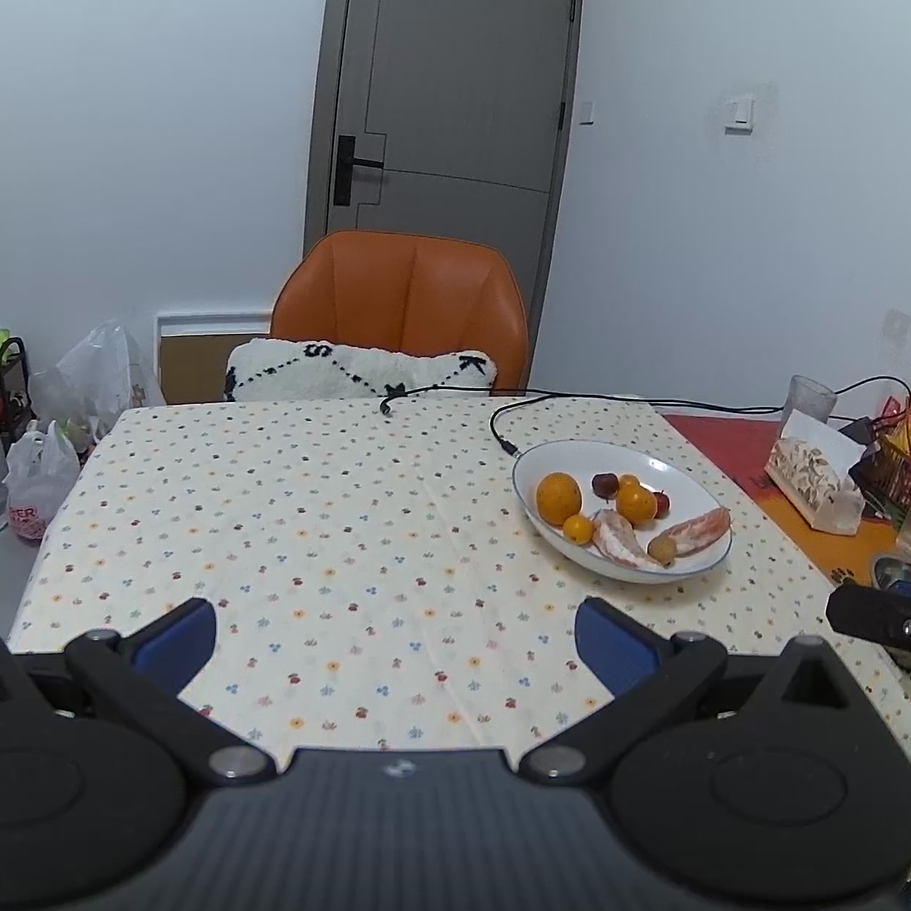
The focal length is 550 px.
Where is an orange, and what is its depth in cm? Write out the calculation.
Pixel: (556, 497)
Opposite edges: (538, 512), (576, 483)
Span in pixels = √((576 − 538)² + (512 − 483)²) = 48 px
True span ≈ 4.0 cm
Distance from the camera = focal length × true span / span in pixels = 550 × 4.0 / 48 = 45.8 cm
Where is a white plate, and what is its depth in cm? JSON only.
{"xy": [581, 458], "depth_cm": 51.8}
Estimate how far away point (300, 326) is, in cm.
96.1
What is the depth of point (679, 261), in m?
1.203
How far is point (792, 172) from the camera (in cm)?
78.8
